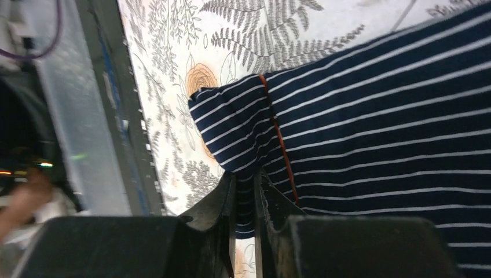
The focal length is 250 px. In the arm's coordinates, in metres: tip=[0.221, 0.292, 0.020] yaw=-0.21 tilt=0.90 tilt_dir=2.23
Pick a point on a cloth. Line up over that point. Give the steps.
Cloth: pixel (383, 107)
Going straight down, the gripper lands at: (267, 162)
Gap right in the image ≈ 0.066 m
Gap up in the image ≈ 0.047 m
Image right, in the arm's axes = (cos(yaw), sin(yaw)) = (cos(-0.21), sin(-0.21)) = (0.978, -0.208)
Image up, in the arm's axes = (-sin(yaw), cos(yaw)) = (0.208, 0.978)
Move = gap right × image right + gap up × image up = 0.066 × (0.978, -0.208) + 0.047 × (0.208, 0.978) = (0.074, 0.032) m
New position = tip + move = (0.221, 0.292) + (0.074, 0.032) = (0.295, 0.324) m
Length of the move = √(0.074² + 0.032²) = 0.081 m
Already lined up (within 0.02 m)? 0.081 ≥ 0.02, so no
